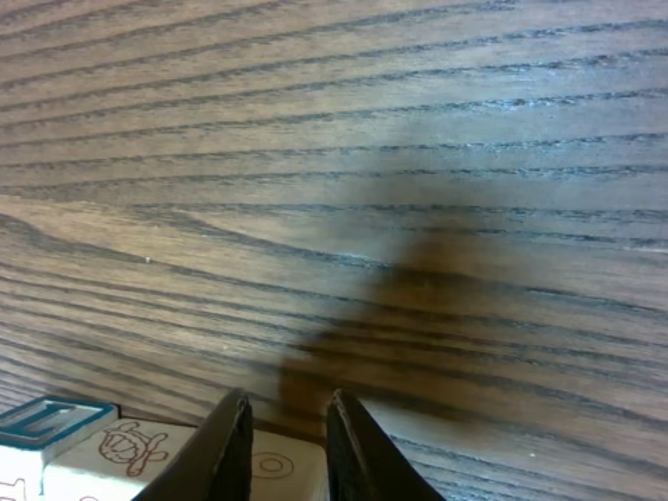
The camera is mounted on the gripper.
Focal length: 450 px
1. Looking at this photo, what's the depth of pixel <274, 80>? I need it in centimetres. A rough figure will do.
11
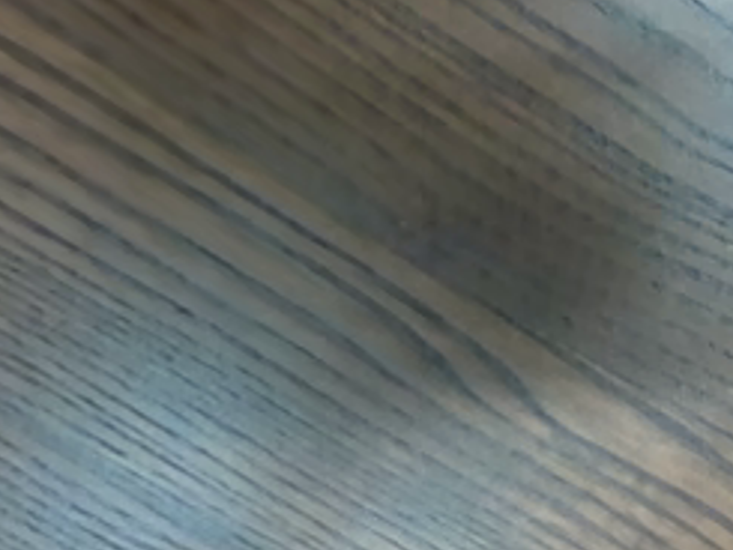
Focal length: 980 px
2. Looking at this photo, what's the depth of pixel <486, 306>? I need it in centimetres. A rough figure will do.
19
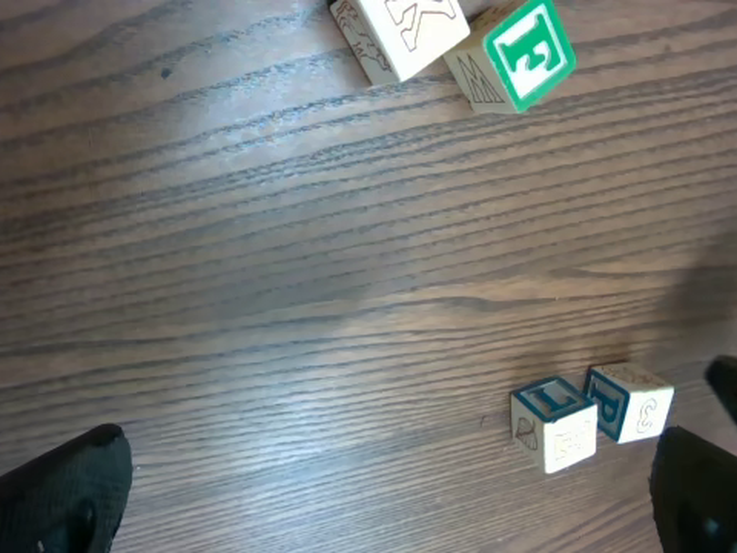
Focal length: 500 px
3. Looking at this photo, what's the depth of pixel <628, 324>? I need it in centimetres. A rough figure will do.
27
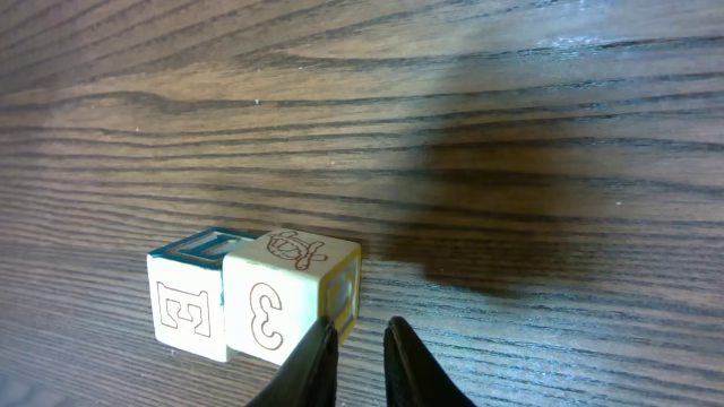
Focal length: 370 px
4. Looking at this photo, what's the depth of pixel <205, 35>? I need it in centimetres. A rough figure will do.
12
